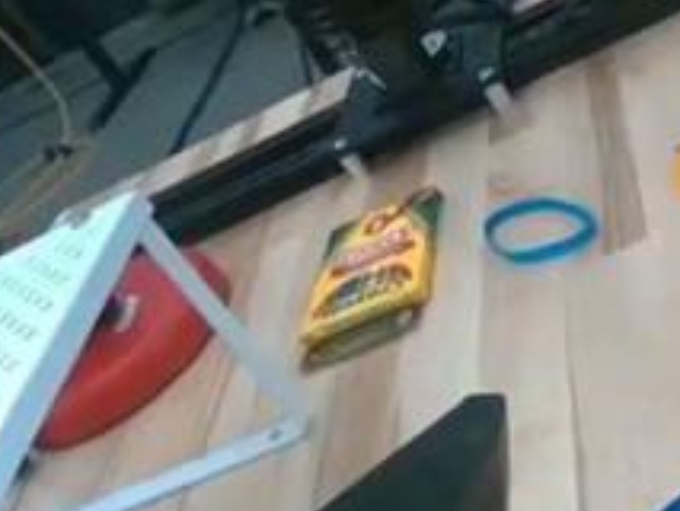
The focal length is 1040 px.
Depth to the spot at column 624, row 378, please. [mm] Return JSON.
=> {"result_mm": 395}
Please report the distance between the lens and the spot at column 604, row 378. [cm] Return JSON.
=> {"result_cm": 40.1}
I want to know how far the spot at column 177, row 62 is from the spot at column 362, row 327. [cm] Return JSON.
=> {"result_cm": 378.5}
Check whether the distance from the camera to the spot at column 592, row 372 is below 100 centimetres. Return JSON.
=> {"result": true}
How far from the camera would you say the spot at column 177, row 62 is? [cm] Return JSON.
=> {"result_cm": 419.3}
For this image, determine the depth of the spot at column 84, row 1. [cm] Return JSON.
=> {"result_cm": 442.2}
